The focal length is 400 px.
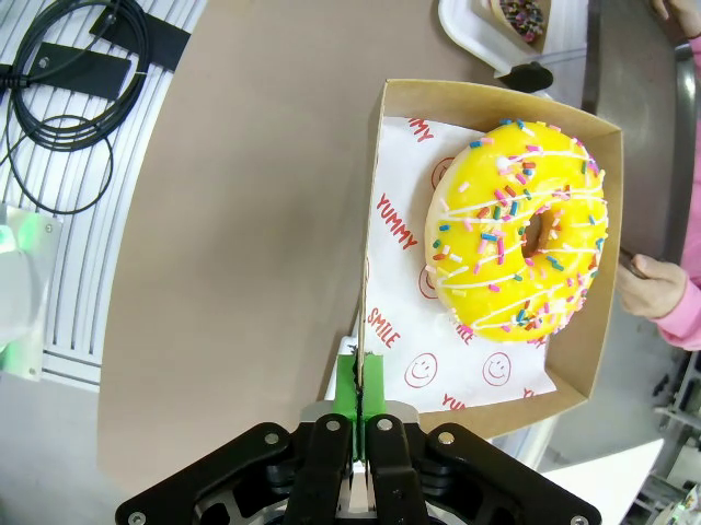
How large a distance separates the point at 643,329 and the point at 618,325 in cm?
53.9

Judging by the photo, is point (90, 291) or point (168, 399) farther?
point (90, 291)

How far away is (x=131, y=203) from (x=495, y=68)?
0.47m

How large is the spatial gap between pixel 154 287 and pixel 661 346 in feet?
13.43

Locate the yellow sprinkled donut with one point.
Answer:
[471,220]

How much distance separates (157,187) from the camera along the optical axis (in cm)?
35.4

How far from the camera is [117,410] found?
0.37 metres

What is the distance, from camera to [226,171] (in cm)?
37.8

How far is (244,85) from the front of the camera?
1.204ft

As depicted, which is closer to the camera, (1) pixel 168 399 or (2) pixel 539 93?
(1) pixel 168 399

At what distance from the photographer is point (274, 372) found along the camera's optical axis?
17.15 inches

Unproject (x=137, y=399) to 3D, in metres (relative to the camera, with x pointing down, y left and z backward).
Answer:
(0.141, 0.236, -0.378)

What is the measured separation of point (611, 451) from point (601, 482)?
2.77 metres

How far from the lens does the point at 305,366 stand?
0.45 metres

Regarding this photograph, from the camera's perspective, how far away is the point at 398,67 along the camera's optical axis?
0.43 meters

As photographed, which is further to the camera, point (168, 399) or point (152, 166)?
point (168, 399)

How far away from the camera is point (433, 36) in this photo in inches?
17.20

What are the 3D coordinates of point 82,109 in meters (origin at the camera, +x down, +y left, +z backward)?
(-0.218, 0.359, -0.412)
